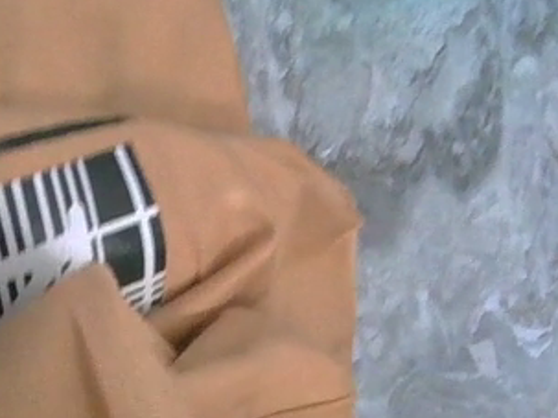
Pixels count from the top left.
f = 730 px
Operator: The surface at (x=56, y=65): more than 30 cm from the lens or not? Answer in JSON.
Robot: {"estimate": false}
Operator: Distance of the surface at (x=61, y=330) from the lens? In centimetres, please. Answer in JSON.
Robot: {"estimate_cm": 12.0}
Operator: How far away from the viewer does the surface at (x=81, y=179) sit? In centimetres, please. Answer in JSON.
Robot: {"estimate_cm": 14.6}
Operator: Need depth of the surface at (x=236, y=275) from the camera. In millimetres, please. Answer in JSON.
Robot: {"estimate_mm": 179}
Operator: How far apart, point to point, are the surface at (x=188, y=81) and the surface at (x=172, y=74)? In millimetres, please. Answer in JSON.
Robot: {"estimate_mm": 7}
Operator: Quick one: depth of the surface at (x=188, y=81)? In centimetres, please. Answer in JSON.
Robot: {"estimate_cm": 21.0}
